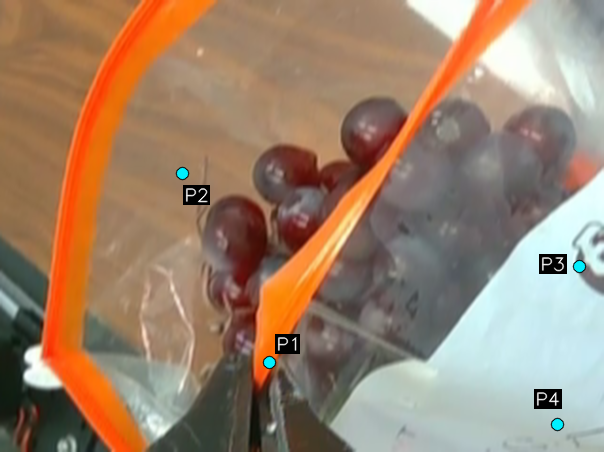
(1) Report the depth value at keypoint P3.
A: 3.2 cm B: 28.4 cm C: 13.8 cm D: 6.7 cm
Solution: C
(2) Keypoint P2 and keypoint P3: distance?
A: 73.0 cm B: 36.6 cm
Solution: B
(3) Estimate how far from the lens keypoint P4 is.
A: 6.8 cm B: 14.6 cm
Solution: B
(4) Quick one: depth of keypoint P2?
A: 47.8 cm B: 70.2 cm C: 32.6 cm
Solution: A
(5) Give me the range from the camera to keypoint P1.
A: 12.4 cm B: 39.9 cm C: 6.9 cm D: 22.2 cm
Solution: A
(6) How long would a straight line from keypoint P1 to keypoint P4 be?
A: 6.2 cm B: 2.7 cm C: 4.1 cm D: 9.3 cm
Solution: A
